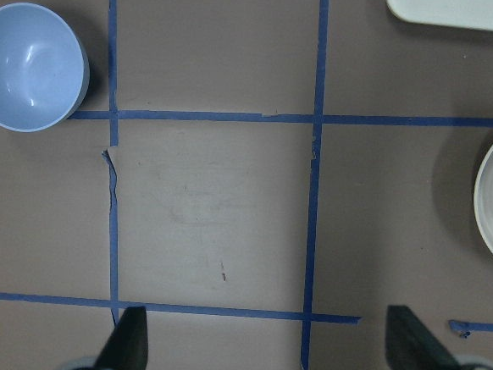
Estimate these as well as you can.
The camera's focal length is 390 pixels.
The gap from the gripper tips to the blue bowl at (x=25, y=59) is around 433 mm.
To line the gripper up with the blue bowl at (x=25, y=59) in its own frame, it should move 255 mm to the left and 157 mm up.
